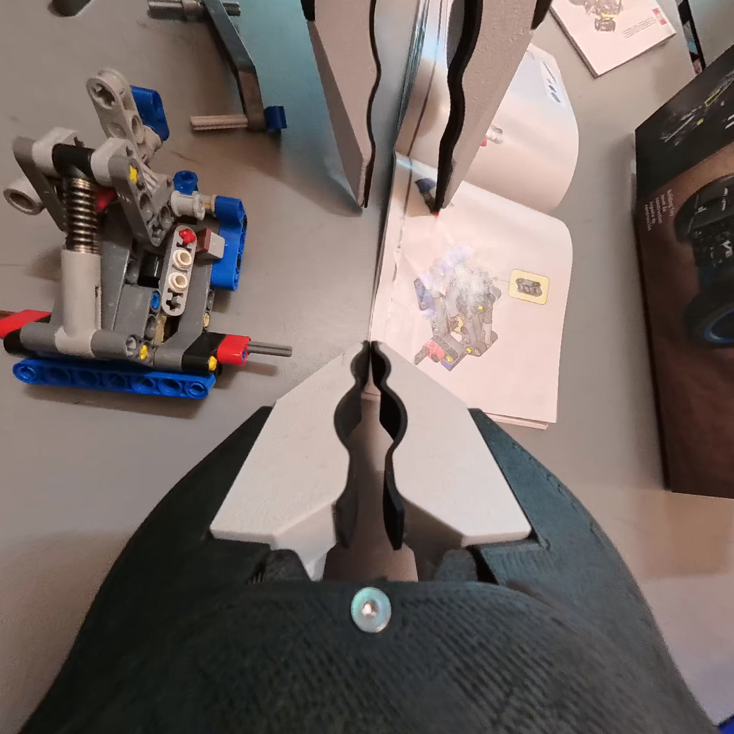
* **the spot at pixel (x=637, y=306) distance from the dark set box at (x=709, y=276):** 0.037 m.
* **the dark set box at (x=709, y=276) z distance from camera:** 0.187 m.
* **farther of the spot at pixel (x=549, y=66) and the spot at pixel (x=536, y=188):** The spot at pixel (x=549, y=66).
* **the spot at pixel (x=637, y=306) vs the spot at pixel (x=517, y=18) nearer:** The spot at pixel (x=517, y=18).
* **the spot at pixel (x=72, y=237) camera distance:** 0.084 m.
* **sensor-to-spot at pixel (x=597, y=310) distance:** 0.208 m.
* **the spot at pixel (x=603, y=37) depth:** 0.267 m.
